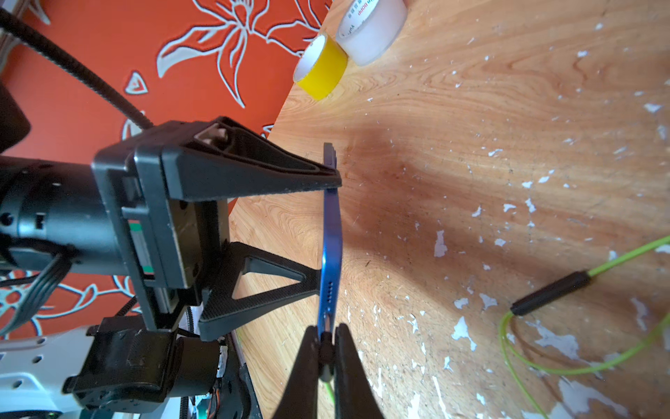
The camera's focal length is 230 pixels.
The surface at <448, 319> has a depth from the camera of 155 mm.
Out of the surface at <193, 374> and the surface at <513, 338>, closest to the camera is the surface at <513, 338>.
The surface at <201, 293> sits 149 mm from the camera.
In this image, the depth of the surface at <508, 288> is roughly 138 mm.
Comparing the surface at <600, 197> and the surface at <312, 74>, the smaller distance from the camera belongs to the surface at <600, 197>.
